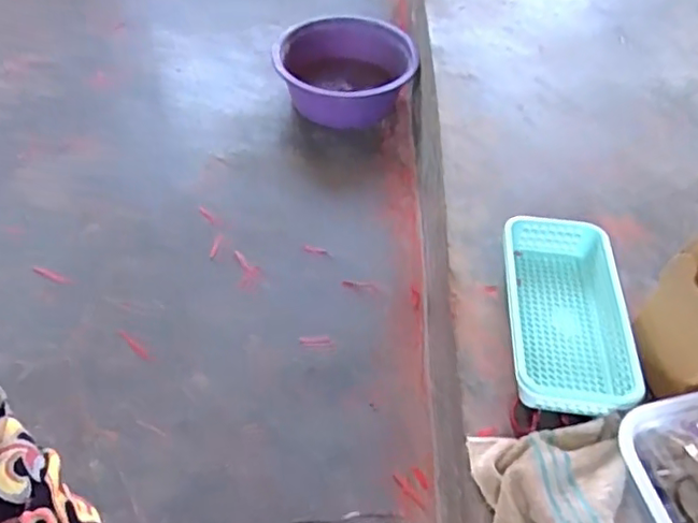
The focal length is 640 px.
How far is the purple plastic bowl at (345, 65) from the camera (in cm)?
131.8
